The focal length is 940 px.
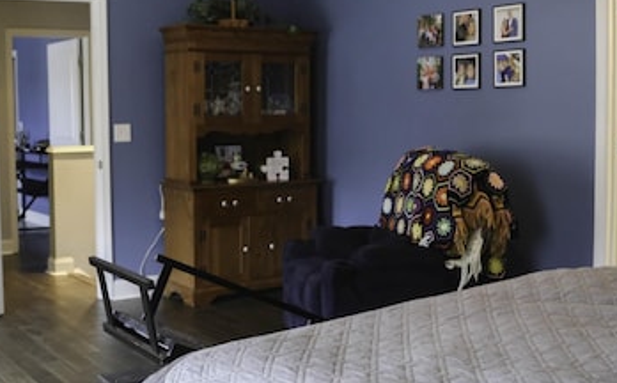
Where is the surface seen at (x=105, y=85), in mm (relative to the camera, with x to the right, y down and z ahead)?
(-1352, -704, 6176)

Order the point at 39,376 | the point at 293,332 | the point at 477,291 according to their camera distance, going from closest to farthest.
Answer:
the point at 293,332 → the point at 477,291 → the point at 39,376

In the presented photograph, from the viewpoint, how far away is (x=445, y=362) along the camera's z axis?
2029mm

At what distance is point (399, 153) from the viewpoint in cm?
617

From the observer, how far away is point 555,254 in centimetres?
526

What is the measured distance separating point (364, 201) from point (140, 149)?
1570 millimetres

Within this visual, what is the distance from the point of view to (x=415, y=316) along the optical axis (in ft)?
8.07

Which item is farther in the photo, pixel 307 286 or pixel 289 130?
pixel 289 130

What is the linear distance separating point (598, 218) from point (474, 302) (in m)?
2.61

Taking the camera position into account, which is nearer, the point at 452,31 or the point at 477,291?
the point at 477,291

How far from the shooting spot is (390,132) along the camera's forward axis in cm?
623

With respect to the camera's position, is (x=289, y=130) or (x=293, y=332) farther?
(x=289, y=130)

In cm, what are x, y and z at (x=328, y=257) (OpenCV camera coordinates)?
(10, 34, 486)

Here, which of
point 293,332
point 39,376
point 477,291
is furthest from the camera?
point 39,376

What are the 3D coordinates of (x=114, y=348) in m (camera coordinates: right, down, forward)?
(-1.04, 0.84, 4.96)

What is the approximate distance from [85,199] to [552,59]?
4018 millimetres

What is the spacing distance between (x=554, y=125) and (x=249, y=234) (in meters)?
2.11

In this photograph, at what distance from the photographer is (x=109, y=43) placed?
6.18 metres

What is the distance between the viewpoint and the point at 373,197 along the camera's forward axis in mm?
6391

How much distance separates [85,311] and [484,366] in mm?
4265

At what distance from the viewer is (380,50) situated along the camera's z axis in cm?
629

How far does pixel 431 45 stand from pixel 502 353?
3.96m

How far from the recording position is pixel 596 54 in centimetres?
499
